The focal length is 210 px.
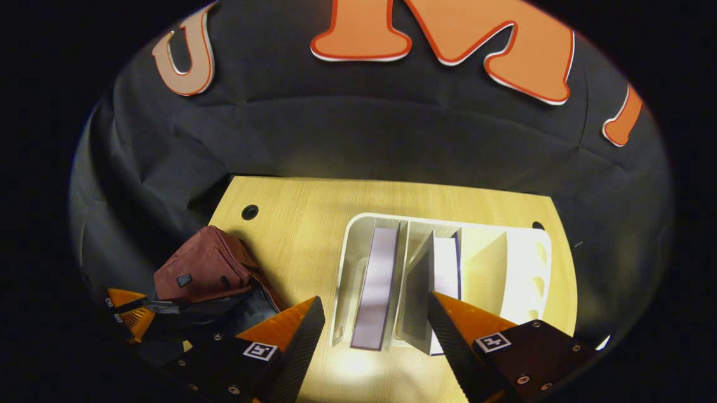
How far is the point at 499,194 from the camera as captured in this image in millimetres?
522

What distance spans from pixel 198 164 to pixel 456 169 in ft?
2.177

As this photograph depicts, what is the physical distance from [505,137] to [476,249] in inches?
9.50

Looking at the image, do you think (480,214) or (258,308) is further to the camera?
(480,214)

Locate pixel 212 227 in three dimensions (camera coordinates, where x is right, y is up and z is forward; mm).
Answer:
(-318, -59, 359)

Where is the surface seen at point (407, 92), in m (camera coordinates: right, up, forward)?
(0.066, 0.172, 0.240)

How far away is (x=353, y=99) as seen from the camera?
0.879 ft

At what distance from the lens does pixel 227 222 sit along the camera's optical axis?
19.87 inches

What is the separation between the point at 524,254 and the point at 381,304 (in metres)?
0.259

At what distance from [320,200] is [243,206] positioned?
0.236 meters

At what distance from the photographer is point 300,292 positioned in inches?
15.38

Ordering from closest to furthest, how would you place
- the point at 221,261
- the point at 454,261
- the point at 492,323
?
the point at 492,323, the point at 454,261, the point at 221,261

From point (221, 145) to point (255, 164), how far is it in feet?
0.364

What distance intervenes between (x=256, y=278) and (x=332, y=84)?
1.320 feet

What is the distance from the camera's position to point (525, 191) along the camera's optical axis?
491 mm

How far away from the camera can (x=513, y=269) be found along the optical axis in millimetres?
231

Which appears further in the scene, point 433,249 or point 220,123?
point 220,123

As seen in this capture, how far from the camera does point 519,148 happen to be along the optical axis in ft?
0.962

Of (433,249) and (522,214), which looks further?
(522,214)

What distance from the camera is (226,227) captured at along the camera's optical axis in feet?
1.625

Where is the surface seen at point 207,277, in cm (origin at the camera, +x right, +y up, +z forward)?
(-32.1, -17.6, 31.3)

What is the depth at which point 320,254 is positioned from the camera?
44.5cm

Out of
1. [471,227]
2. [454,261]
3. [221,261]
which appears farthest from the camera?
[221,261]
